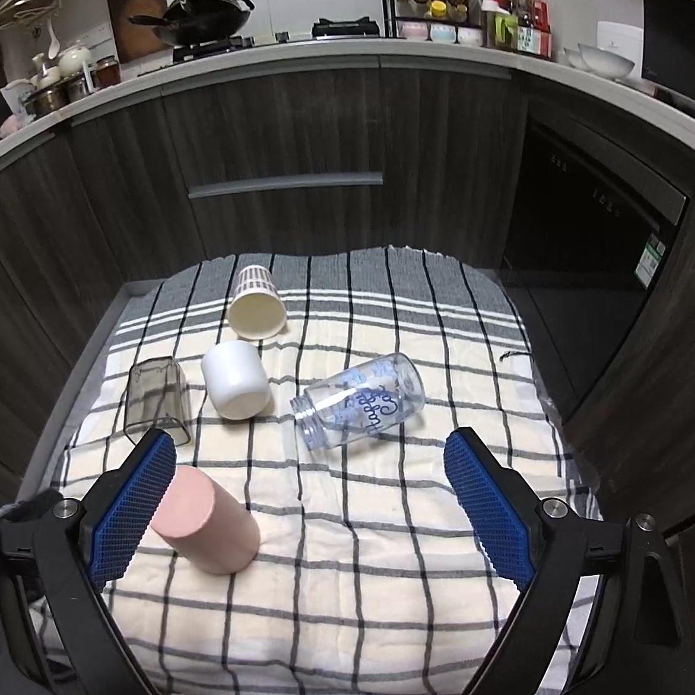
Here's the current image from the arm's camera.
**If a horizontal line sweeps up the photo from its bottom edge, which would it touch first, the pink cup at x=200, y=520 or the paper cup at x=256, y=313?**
the pink cup

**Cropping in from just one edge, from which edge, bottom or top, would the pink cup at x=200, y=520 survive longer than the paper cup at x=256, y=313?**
top

